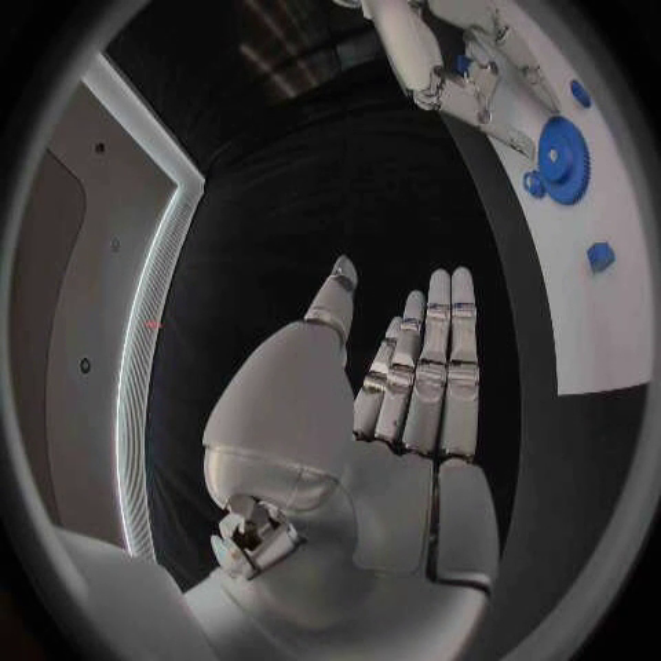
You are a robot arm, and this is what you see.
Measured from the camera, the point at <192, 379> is 75.1 cm away.
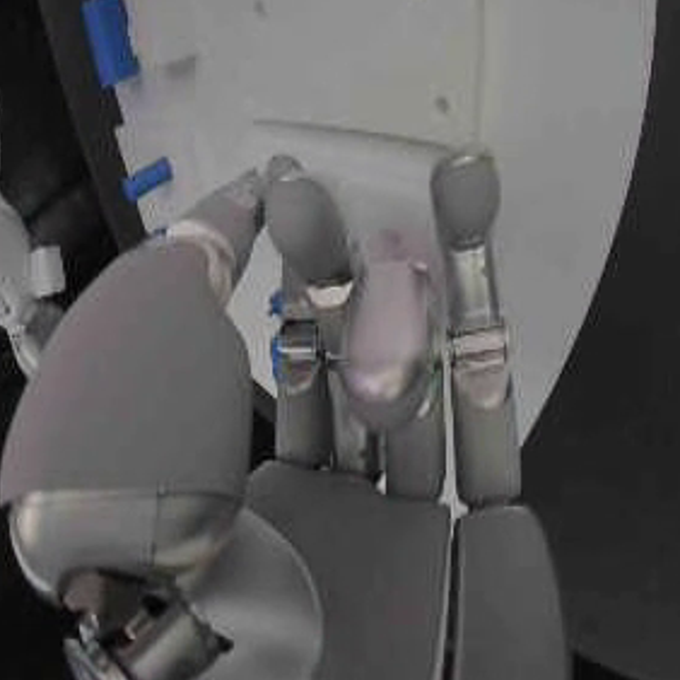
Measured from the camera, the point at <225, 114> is 15.4 cm away.
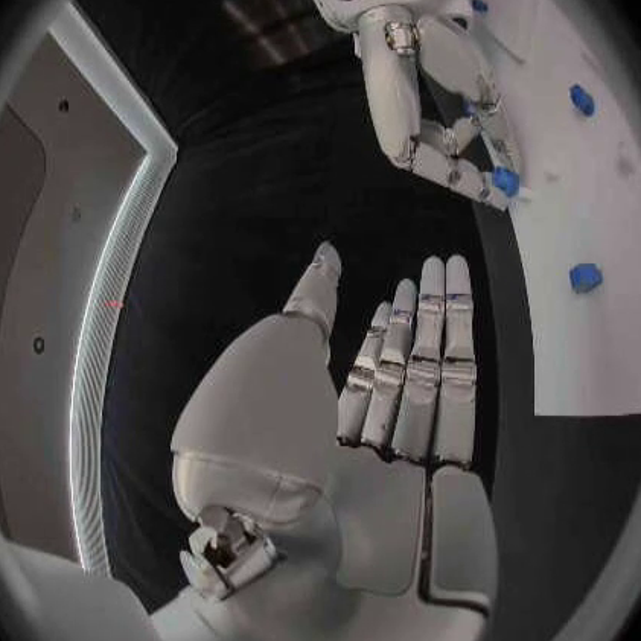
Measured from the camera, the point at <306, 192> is 78.4 cm away.
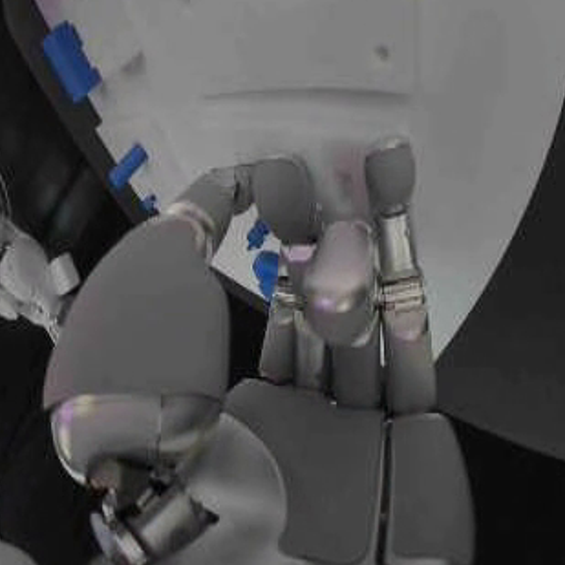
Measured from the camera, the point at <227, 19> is 7.1 cm away.
